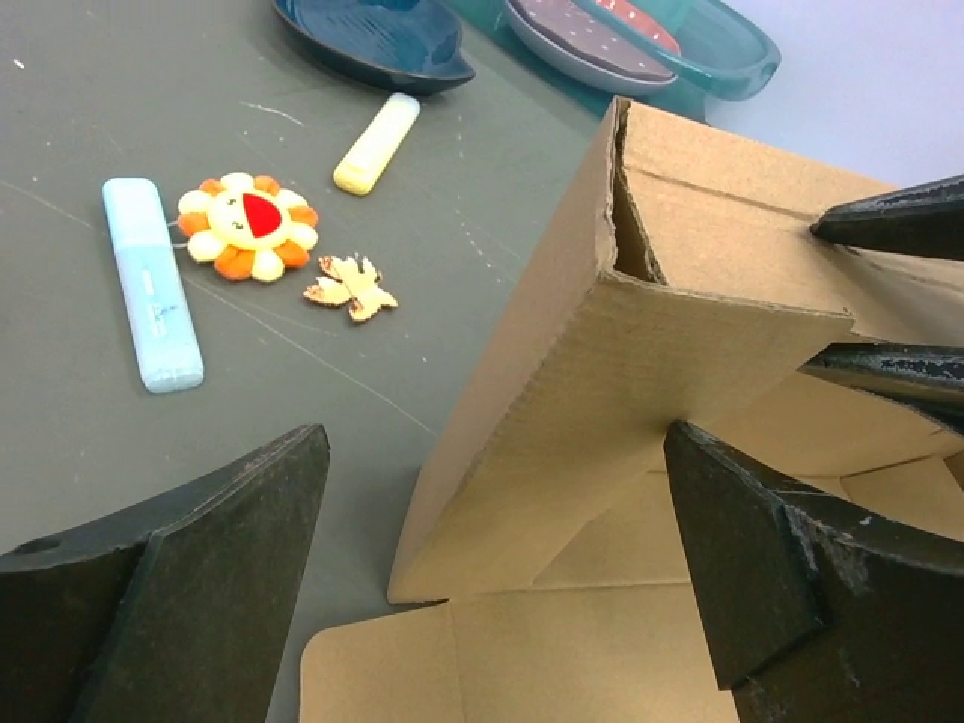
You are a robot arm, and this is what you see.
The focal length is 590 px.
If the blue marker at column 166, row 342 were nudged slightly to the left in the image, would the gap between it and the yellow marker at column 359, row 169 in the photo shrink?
no
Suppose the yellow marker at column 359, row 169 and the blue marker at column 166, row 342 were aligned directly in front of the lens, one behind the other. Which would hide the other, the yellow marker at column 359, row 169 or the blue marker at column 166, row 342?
the blue marker
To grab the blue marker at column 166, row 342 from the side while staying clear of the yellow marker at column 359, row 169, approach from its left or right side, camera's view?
left
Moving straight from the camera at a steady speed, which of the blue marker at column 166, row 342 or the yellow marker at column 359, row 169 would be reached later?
the yellow marker
